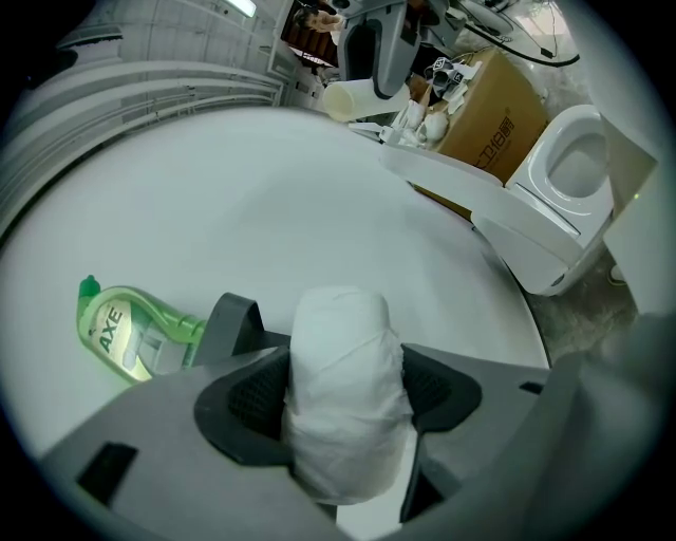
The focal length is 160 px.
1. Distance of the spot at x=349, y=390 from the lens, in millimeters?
74
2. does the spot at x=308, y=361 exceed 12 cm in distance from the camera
no
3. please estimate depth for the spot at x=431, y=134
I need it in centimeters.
51.8
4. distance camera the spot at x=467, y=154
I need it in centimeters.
49.6
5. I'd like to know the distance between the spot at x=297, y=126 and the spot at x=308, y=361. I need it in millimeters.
1371
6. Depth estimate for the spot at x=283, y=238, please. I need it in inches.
9.9
